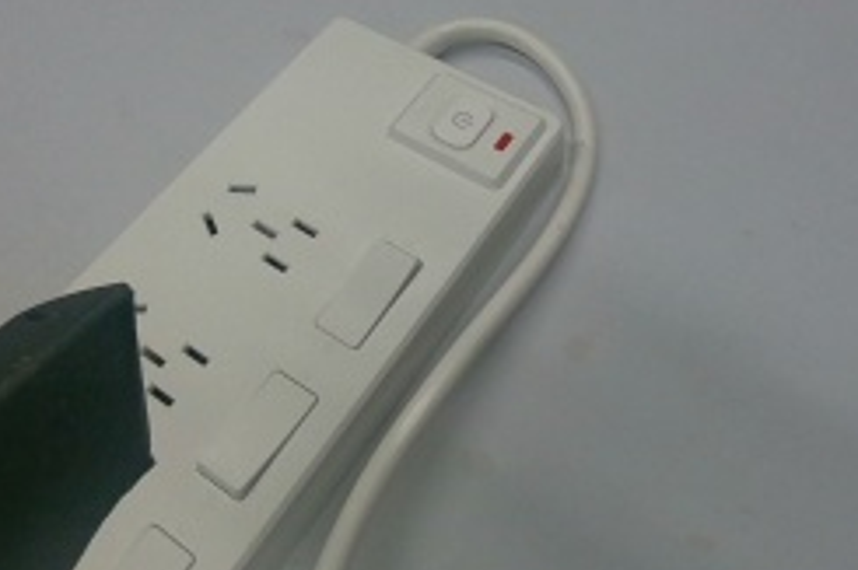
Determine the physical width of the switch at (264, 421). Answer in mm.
14 mm
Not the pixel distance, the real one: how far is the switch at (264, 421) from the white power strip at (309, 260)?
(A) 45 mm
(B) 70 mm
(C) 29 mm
A
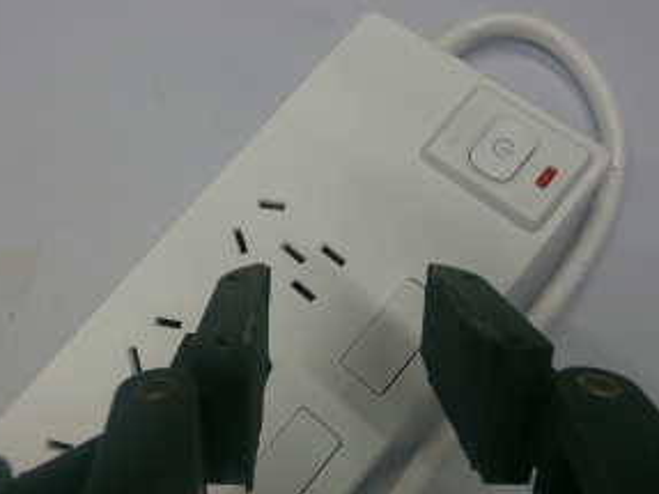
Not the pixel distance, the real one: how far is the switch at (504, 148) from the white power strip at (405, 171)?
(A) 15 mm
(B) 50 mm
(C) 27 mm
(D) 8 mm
C
